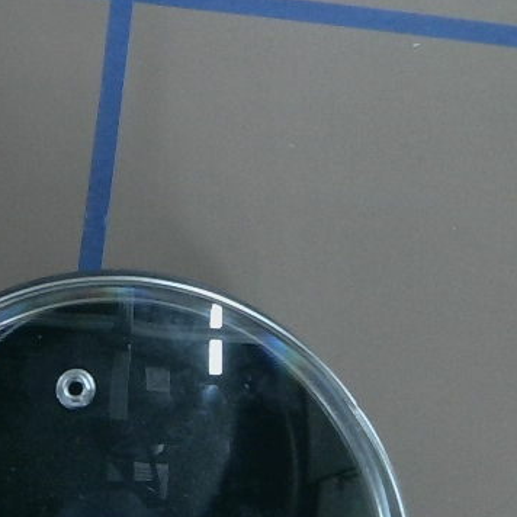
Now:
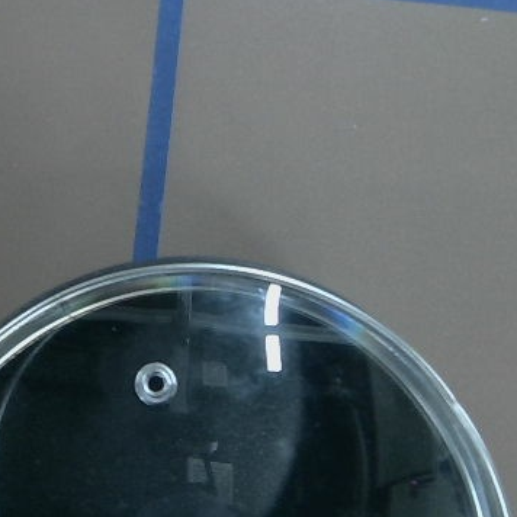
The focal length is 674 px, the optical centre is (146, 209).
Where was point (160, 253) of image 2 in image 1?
[104, 262]
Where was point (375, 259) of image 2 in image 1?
[309, 271]
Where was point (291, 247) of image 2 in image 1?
[229, 259]
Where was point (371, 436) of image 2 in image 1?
[295, 439]
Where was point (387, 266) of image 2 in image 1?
[320, 278]
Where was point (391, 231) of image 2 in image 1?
[324, 245]
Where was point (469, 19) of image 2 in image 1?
[402, 44]
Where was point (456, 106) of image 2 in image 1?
[388, 127]
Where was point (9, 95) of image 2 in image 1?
out of view
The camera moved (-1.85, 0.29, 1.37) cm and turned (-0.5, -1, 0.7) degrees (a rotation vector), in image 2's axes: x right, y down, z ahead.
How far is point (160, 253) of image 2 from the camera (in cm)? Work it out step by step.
Match in image 1: (104, 262)
Lens distortion: small
Without the rotation = (104, 262) rotated by (0.5, 1, -0.7) degrees = (116, 256)
Parallax in x = 116 - 160 = -44 px
Pixels from centre = 116 - 146 = -30 px
Depth = (focal length · move right - pixels from centre · move ahead) / parallax = (674 · (-1.85) - (-30) · 1.37) / (-44) = (-1246.9 - (-41.1)) / (-44) = -1205.8 / (-44) = 27.4 cm
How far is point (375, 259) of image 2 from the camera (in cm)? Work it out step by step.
Match in image 1: (309, 271)
Lens distortion: small
Without the rotation = (309, 271) rotated by (0.5, 1, -0.7) degrees = (322, 263)
Parallax in x = 322 - 375 = -53 px
Pixels from centre = 322 - 146 = 176 px
Depth = (focal length · move right - pixels from centre · move ahead) / parallax = (674 · (-1.85) - 176 · 1.37) / (-53) = (-1246.9 - 241.12) / (-53) = -1488.02 / (-53) = 28.1 cm
